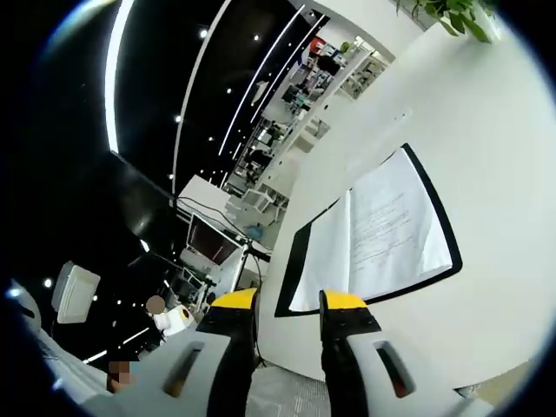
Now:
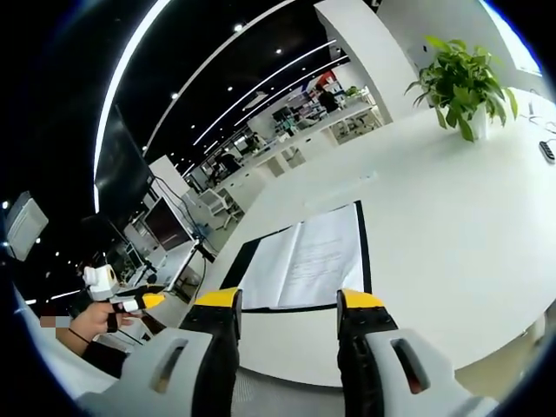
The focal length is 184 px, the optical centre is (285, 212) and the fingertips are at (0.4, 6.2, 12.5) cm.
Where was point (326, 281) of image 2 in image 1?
[401, 255]
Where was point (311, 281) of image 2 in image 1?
[383, 260]
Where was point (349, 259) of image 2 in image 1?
[422, 217]
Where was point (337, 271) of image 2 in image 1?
[412, 238]
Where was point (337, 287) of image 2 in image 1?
[418, 261]
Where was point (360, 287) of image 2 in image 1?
[445, 253]
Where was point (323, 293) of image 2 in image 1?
[401, 271]
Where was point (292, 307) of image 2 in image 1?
[366, 298]
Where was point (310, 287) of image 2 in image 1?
[383, 268]
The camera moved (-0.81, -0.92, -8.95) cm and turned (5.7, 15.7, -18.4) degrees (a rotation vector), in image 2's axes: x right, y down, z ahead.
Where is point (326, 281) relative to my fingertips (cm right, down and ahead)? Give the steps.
Same point in image 1: (401, 255)
Lens distortion: too large to triangulate
Estimated depth ≈ 34.1 cm
Right of the camera ≈ 8.1 cm
Down from the camera ≈ 13.8 cm
Offset = (right, down, depth) - fingertips = (8.1, 13.8, 34.1) - (0.4, 6.2, 12.5) = (7.7, 7.6, 21.6) cm
Between the fingers? no
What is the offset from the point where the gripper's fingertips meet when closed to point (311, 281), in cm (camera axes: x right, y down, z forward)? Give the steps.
Same point in image 1: (383, 260)
Lens distortion: too large to triangulate
Estimated depth ≈ 36.4 cm
Right of the camera ≈ 5.4 cm
Down from the camera ≈ 14.6 cm
Offset = (right, down, depth) - fingertips = (5.4, 14.6, 36.4) - (0.4, 6.2, 12.5) = (5.0, 8.4, 23.9) cm
Between the fingers? no
